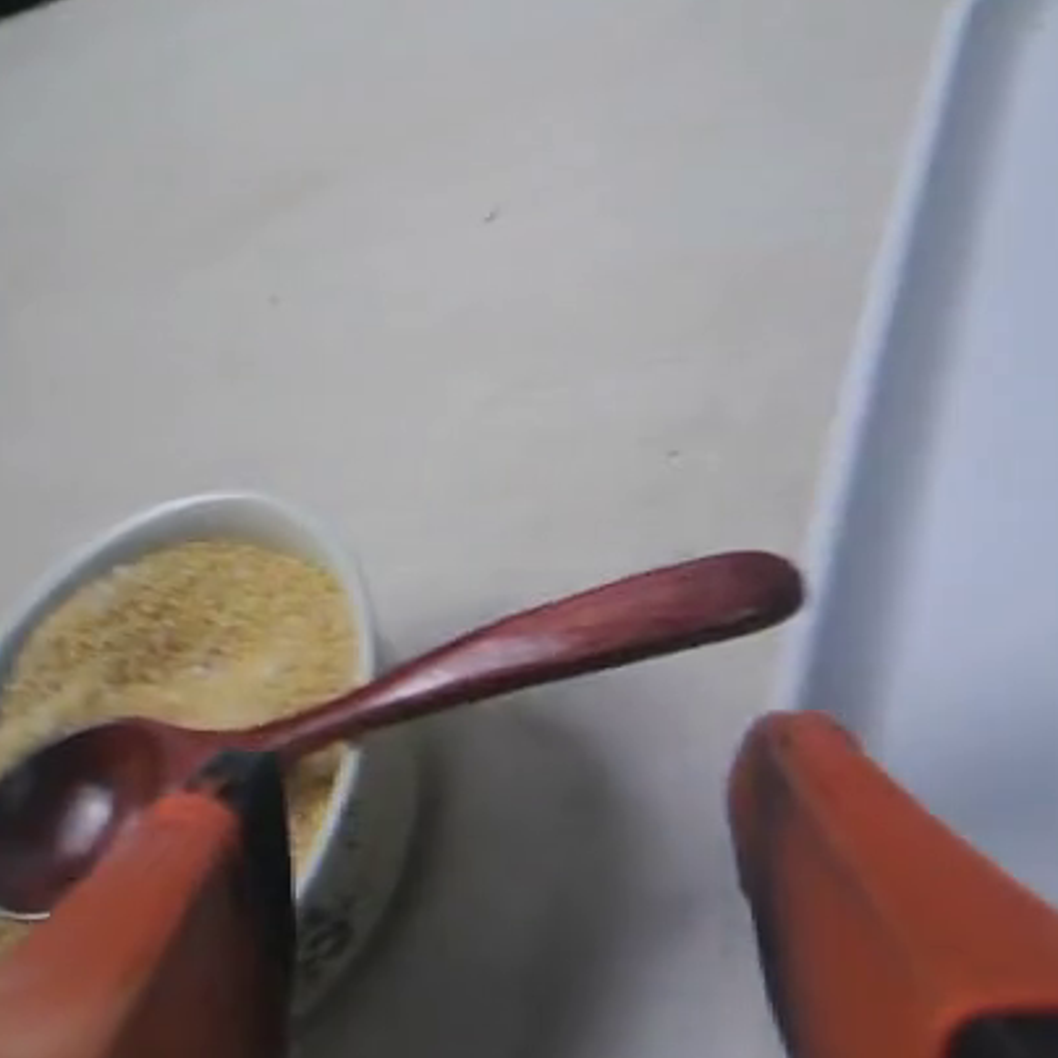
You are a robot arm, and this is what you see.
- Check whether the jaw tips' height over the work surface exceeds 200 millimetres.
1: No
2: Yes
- 1
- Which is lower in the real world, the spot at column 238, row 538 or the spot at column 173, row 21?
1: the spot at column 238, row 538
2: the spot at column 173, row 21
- 2
